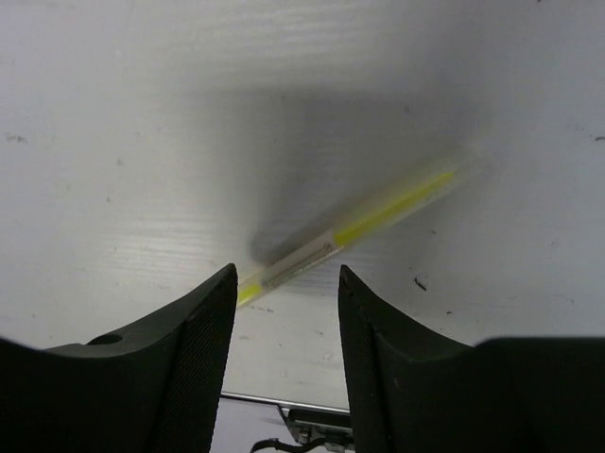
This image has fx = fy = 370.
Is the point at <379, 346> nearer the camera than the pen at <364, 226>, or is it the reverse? the point at <379, 346>
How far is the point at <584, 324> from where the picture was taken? 6.2 inches
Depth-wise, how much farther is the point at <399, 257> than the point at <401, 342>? 2.8 inches
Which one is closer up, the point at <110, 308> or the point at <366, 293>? the point at <366, 293>
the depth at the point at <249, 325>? 8.3 inches
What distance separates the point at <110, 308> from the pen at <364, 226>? 6.9 inches
